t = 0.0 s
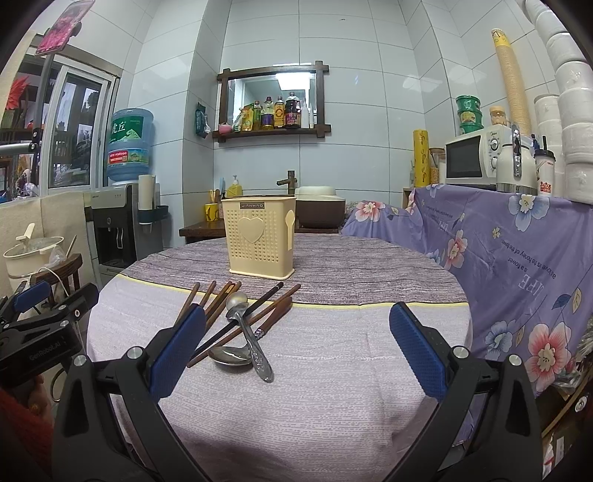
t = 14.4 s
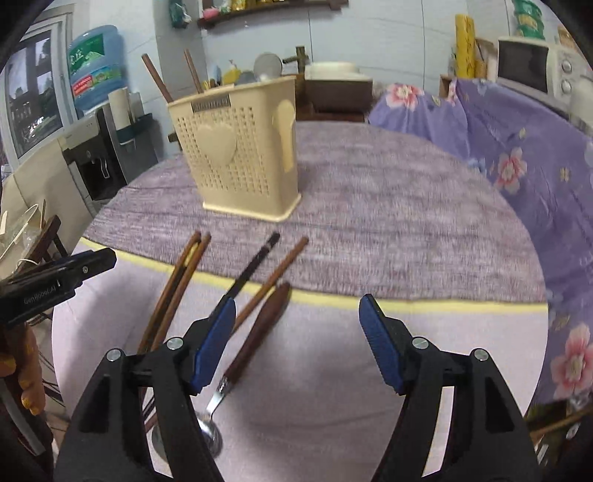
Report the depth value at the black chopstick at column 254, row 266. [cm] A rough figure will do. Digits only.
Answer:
21
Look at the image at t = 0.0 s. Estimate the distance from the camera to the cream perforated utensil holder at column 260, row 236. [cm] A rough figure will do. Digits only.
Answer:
43
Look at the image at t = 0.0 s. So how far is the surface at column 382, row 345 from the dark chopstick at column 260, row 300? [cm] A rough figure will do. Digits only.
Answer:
20
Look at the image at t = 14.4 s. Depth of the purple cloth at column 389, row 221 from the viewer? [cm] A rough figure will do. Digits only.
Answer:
25
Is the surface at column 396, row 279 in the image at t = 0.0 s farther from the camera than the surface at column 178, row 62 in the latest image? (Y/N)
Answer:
N.
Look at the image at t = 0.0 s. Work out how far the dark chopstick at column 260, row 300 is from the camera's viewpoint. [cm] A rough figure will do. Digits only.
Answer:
35
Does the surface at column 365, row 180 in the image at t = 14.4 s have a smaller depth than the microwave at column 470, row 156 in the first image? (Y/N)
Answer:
Y.
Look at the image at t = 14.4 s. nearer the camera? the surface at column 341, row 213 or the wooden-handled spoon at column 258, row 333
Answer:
wooden-handled spoon at column 258, row 333
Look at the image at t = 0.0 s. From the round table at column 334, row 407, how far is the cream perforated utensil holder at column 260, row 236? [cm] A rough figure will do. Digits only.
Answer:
33
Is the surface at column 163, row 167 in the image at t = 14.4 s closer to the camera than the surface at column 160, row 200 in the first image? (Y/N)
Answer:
Y.
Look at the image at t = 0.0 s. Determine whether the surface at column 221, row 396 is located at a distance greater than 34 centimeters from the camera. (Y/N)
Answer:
N.
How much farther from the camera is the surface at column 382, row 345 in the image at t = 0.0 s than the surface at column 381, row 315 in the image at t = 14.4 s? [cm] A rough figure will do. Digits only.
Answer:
14
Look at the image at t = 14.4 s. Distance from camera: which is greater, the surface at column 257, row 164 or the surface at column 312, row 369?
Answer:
surface at column 257, row 164
